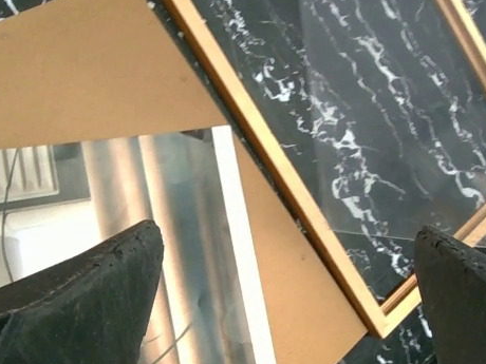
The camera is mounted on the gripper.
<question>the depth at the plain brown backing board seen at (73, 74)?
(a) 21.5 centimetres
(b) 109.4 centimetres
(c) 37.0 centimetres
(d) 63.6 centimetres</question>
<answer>c</answer>
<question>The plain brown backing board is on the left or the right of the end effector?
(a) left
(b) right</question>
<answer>a</answer>
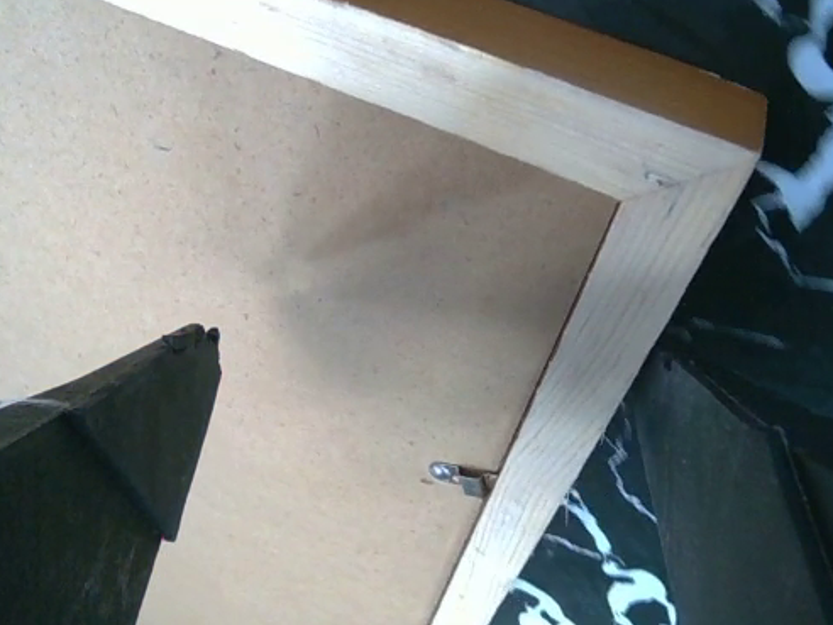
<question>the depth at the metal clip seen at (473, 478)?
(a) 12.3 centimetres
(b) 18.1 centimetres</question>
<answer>b</answer>
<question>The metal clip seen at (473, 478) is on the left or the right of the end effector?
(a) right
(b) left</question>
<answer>a</answer>
